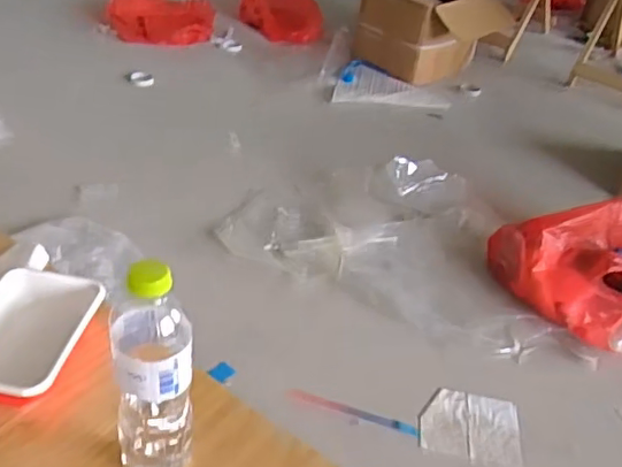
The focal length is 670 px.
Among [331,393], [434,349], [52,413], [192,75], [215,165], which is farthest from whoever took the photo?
[192,75]

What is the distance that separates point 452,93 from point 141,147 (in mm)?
1301

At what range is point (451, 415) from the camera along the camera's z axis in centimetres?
142.1

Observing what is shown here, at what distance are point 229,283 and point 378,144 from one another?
3.180ft

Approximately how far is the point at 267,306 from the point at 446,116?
127.4cm

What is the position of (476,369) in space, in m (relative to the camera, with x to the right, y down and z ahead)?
(0.396, 0.326, 1.595)

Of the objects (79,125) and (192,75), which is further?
(192,75)

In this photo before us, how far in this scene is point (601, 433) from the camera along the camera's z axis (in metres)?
1.437

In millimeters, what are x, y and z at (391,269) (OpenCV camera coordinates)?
(221, 100, 1846)

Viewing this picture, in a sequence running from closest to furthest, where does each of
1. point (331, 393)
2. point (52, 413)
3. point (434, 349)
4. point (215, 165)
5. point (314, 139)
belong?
1. point (52, 413)
2. point (331, 393)
3. point (434, 349)
4. point (215, 165)
5. point (314, 139)

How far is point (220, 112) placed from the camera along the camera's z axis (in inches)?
98.37

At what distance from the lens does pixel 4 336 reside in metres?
0.717

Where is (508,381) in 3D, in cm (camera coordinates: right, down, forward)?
(46.2, 34.5, 155.6)

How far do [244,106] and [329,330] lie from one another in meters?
1.179

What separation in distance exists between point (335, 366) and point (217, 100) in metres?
1.364

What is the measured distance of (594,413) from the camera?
1.475 metres

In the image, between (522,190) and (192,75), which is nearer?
(522,190)

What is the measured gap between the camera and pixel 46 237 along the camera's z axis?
1638 millimetres

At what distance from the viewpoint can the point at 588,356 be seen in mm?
1569

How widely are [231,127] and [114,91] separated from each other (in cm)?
48.3

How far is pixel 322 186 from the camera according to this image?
2.053 meters

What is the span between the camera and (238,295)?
1.683m

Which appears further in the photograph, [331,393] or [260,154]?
[260,154]
